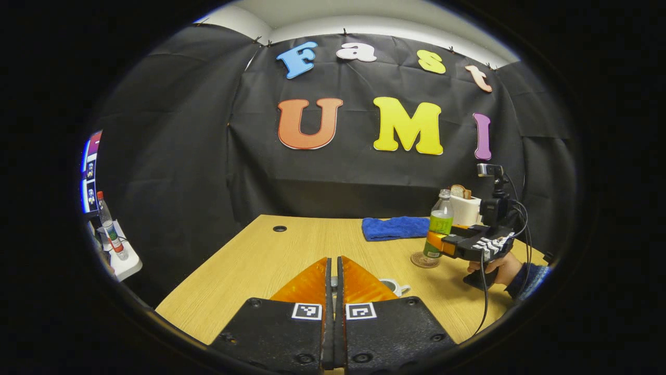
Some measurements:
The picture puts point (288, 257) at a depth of three hundred ninety-five millimetres.
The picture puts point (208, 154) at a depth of five hundred seventy-eight millimetres.
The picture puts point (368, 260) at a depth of three hundred ninety-four millimetres.
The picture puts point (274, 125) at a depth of six hundred ninety-two millimetres.
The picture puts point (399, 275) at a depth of three hundred twenty-one millimetres.
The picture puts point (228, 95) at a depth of five hundred ninety-eight millimetres.
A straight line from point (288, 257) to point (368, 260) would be two hundred nine millimetres long.
